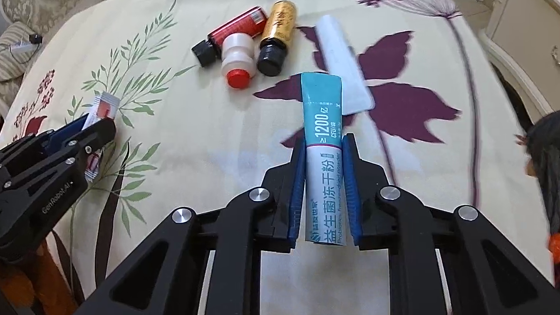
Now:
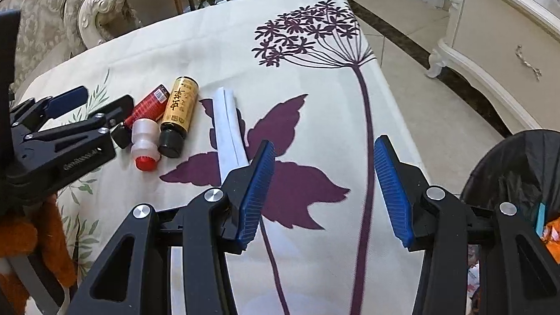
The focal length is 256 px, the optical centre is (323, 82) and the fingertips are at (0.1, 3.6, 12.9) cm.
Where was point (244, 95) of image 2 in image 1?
[347, 26]
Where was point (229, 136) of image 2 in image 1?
[343, 56]
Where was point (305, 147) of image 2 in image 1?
[415, 73]
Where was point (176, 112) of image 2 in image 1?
[280, 29]
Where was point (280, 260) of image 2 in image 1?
[402, 174]
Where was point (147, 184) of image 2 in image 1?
[234, 103]
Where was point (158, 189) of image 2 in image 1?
[251, 107]
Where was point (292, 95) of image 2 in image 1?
[398, 30]
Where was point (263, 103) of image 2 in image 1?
[368, 35]
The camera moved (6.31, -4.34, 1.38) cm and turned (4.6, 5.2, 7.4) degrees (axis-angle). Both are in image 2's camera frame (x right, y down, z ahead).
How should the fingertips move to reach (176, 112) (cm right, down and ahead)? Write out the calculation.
In image 1: (280, 29)
Lens distortion: too large to triangulate
Depth by eye ≈ 17.8 cm
Right of the camera ≈ -11.7 cm
Down from the camera ≈ 2.4 cm
From the fingertips = (right, down, depth) − fingertips = (-11.7, 2.4, 17.8) − (0.1, 3.6, 12.9) = (-11.8, -1.2, 4.9) cm
Between the fingers? no
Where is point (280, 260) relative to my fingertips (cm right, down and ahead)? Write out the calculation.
In image 1: (402, 174)
Lens distortion: too large to triangulate
Depth by eye ≈ 11.7 cm
Right of the camera ≈ -2.5 cm
Down from the camera ≈ 10.0 cm
From the fingertips = (right, down, depth) − fingertips = (-2.5, 10.0, 11.7) − (0.1, 3.6, 12.9) = (-2.6, 6.4, -1.2) cm
Between the fingers? no
